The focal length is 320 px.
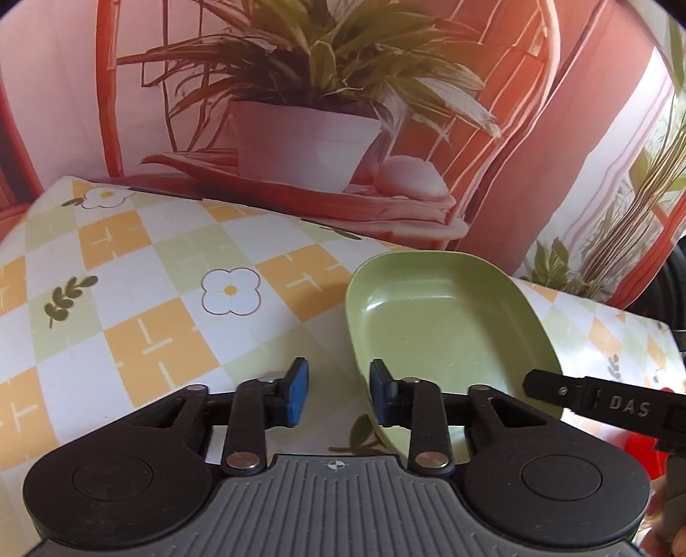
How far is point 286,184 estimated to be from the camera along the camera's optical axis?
0.309m

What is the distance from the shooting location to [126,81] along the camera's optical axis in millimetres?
190

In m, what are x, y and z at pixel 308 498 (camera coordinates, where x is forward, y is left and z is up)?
(0.049, 0.005, -0.038)

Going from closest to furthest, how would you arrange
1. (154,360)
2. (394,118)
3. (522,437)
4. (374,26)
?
(522,437) < (154,360) < (374,26) < (394,118)

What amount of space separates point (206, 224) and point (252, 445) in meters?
0.208

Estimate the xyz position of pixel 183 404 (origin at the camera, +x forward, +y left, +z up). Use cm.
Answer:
(8.2, 4.5, -3.4)

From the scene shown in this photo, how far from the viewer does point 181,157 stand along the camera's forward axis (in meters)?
0.279

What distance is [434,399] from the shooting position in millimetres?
87

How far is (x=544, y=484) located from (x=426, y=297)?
0.185 m

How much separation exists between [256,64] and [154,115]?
0.108 metres

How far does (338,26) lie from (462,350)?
0.845 feet

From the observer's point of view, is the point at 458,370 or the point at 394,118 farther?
the point at 394,118

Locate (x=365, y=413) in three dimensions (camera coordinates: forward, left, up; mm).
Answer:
(169, -16, -69)

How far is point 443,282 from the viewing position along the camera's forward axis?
22.8 centimetres

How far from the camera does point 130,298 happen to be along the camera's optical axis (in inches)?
6.99

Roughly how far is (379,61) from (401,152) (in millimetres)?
101

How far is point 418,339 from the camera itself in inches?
7.89

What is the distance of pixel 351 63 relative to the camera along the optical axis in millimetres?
216

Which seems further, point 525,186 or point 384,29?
point 525,186

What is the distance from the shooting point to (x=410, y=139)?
0.934ft

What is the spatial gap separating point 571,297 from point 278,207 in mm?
348

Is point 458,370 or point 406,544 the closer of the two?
point 406,544

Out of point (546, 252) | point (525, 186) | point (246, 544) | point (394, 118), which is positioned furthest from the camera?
point (546, 252)
